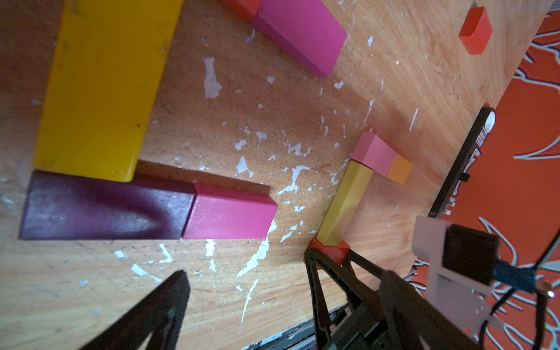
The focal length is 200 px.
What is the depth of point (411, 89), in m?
0.224
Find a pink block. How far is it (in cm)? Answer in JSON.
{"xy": [300, 24], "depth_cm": 10.8}
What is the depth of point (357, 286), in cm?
16.4
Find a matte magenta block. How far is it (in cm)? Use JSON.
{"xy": [372, 152], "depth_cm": 19.4}
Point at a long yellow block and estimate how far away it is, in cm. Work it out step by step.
Position in the image: (353, 186)
Edge pixels: (324, 245), (362, 164)
Span in the image = sqrt((362 - 324)^2 + (245 - 164)^2) = 89 px
Real span ≈ 8.8 cm
Depth = focal length * real span / span in the image = 200 * 8.8 / 89 = 19.8 cm
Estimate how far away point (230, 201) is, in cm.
12.2
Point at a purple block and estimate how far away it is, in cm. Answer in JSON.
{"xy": [74, 207], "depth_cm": 8.0}
